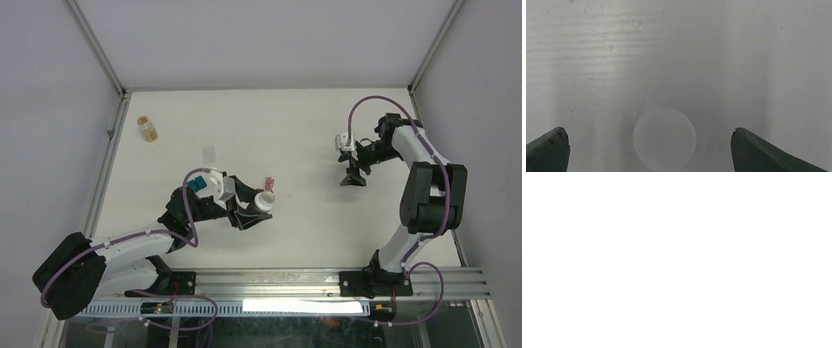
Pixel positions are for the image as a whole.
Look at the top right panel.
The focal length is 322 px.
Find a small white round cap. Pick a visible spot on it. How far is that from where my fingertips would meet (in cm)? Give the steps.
Where the fingertips would meet: pixel (650, 134), depth ≈ 14.9 cm
Small white round cap: pixel (665, 138), depth ≈ 20.9 cm
Ahead = object depth - fingertip depth = 20.9 - 14.9 = 6.0 cm
Right of the fingertips ≈ 0.9 cm
Down from the fingertips ≈ 1.0 cm
Distance = sqrt(ahead^2 + right^2 + down^2) = sqrt(6.0^2 + 0.9^2 + 1.0^2) = 6.1 cm
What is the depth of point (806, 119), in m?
0.211
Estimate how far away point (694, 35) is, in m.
0.204
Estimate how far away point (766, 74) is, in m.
0.208
